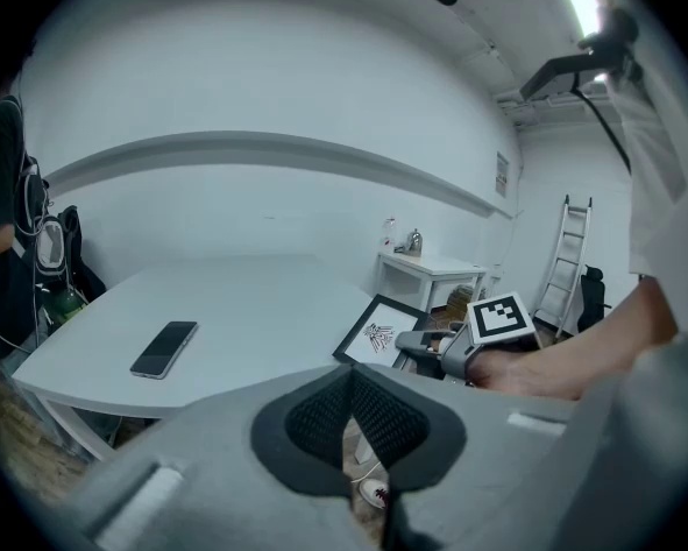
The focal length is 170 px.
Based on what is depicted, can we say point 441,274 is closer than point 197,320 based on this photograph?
No

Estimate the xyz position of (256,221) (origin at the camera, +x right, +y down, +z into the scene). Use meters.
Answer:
(-0.574, -0.354, 1.076)

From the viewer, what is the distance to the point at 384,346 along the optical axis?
0.282 meters

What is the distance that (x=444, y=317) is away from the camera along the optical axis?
6.167 ft

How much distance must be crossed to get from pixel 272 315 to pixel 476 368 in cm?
42.3

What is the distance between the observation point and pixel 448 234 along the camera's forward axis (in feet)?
5.617

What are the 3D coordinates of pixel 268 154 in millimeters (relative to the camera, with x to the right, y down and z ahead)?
(-489, -781, 967)

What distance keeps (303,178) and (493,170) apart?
2170 mm

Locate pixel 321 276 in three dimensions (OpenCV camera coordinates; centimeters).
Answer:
(-9.5, 0.5, 75.4)

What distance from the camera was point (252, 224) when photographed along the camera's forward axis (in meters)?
1.069

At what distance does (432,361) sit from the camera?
0.672ft

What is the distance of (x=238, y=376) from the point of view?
0.233m

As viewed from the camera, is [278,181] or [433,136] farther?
[433,136]

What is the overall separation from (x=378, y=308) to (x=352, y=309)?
160 millimetres

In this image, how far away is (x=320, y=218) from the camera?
3.997 feet

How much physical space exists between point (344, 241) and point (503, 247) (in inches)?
108.11

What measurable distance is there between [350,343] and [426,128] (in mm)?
1685

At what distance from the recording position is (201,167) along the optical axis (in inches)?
33.04

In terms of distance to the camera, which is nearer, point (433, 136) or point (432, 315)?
point (433, 136)

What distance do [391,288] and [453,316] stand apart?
1025 millimetres

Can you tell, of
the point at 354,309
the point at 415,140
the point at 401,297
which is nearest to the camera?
the point at 354,309

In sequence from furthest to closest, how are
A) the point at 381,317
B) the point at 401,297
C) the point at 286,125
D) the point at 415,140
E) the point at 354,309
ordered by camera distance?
the point at 401,297, the point at 415,140, the point at 286,125, the point at 354,309, the point at 381,317

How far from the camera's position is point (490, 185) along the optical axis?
5.182 feet
